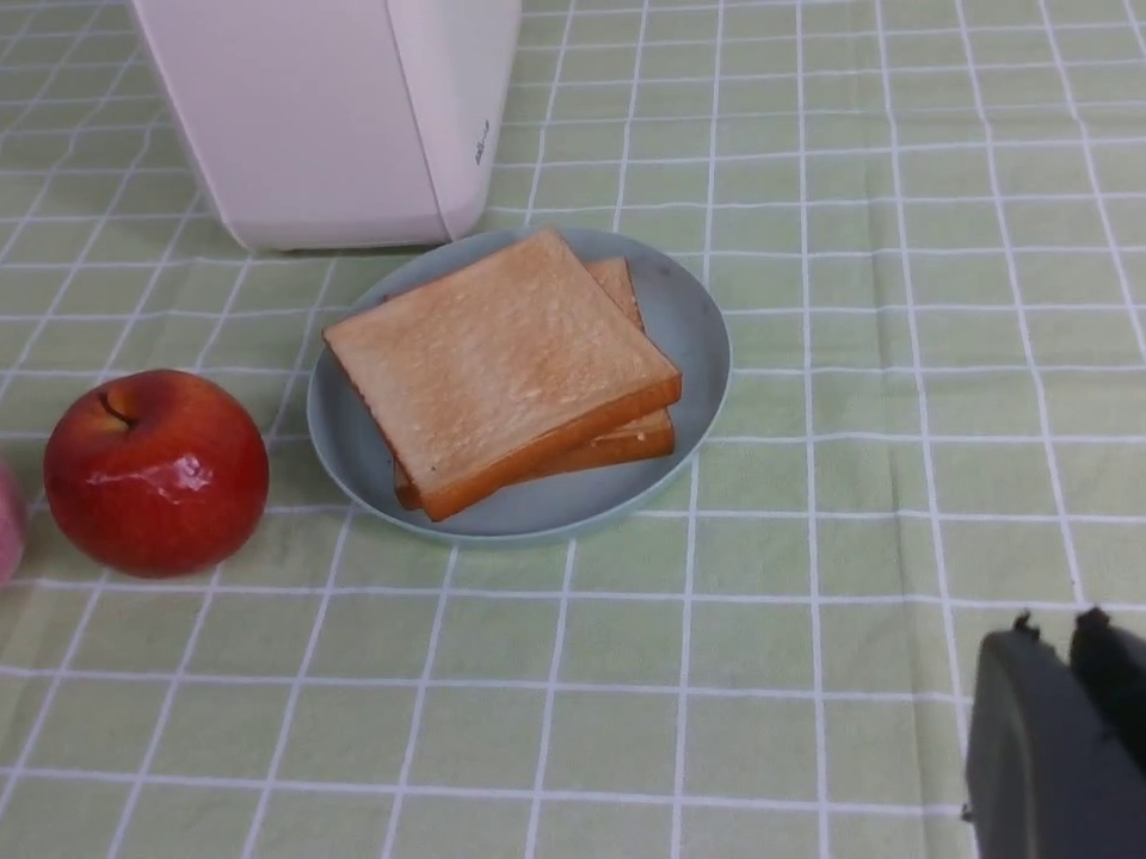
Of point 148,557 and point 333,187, point 148,557 is lower.
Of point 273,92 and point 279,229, point 279,229 is lower.
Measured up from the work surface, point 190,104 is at 4.1 inches.
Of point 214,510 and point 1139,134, point 214,510 is higher.
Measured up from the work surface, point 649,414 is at 0.8 inches.
